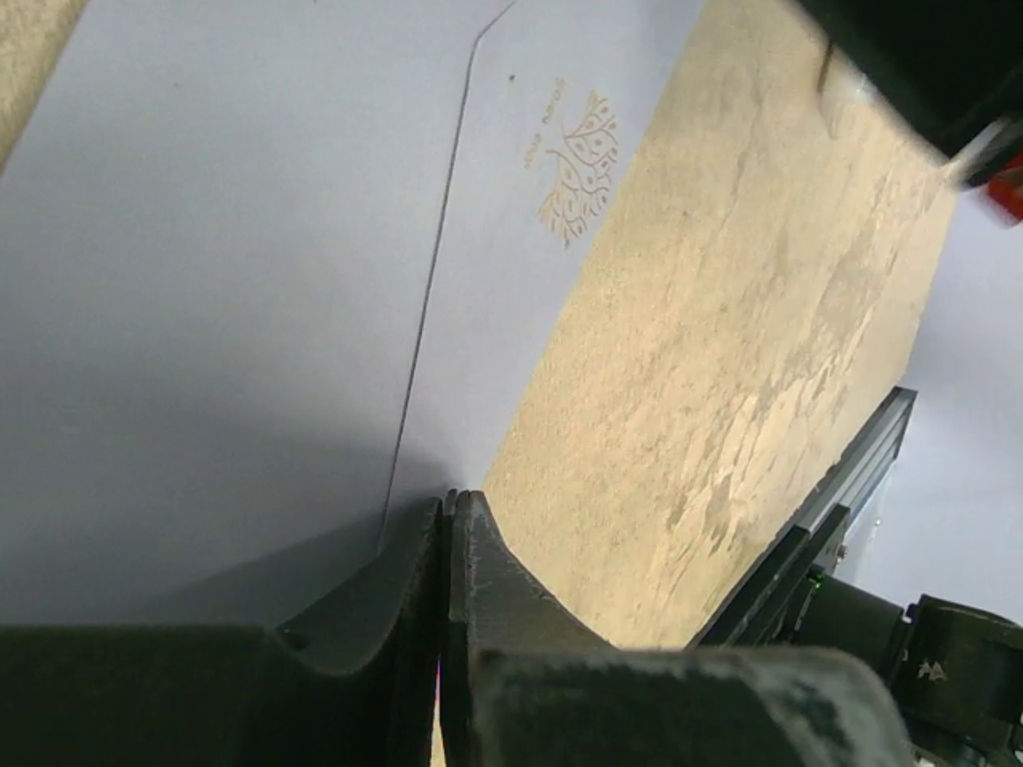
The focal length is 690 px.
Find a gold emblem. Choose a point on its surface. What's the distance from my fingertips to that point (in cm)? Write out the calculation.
Where the fingertips would meet: pixel (451, 502), depth ~ 14.8 cm
Gold emblem: pixel (589, 152), depth ~ 15.5 cm
Ahead = object depth - fingertip depth = 15.5 - 14.8 = 0.7 cm
Right of the fingertips ~ 3.1 cm
Down from the fingertips ~ -7.8 cm
Straight-line distance = sqrt(ahead**2 + right**2 + down**2) = sqrt(0.7**2 + 3.1**2 + (-7.8)**2) = 8.4 cm
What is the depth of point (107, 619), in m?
0.101
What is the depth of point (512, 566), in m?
0.101
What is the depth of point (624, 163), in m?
0.167
